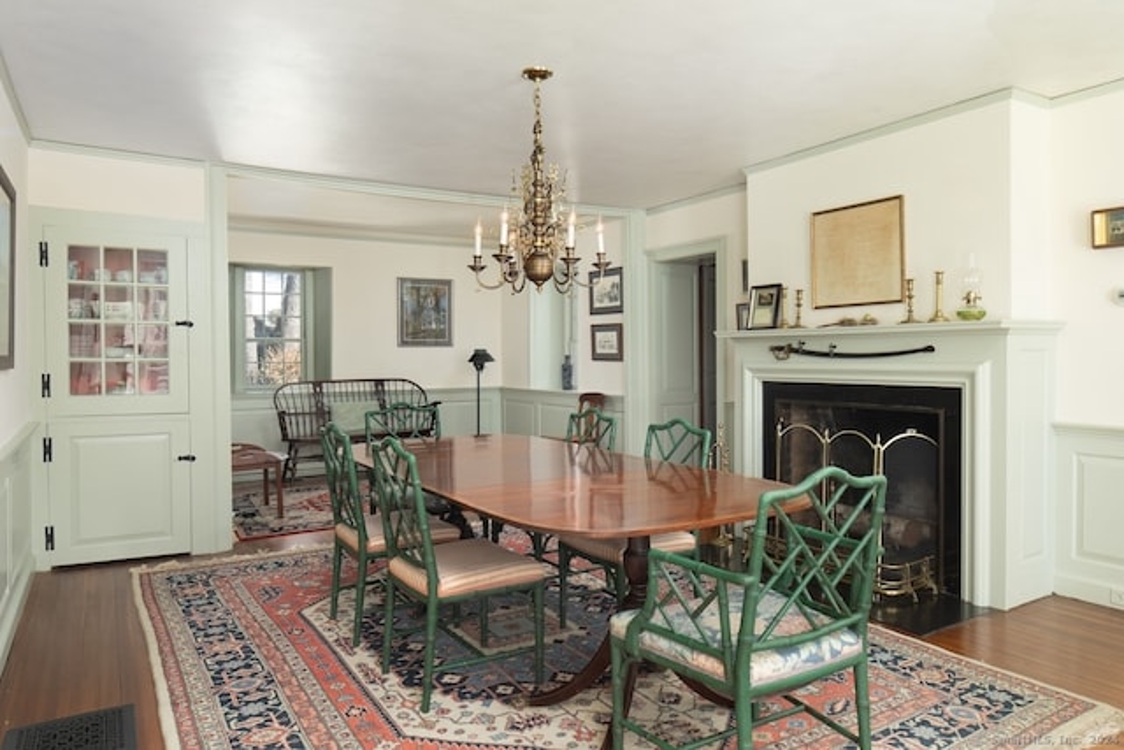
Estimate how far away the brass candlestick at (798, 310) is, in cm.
457.8
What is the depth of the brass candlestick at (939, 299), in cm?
382.4
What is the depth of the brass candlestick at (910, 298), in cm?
393.9
